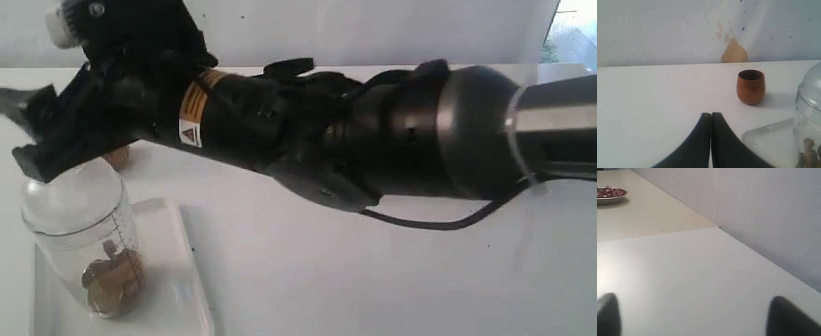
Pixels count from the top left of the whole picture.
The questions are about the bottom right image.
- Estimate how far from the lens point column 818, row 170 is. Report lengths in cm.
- 63.4 centimetres.
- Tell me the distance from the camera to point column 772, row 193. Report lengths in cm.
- 76.4 centimetres.
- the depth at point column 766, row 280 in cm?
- 66.8 centimetres.
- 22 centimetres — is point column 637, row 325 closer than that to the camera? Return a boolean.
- False
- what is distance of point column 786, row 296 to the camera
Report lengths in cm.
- 61.7 centimetres.
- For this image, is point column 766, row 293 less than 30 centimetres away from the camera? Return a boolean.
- False
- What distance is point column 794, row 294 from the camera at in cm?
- 63.2 centimetres.
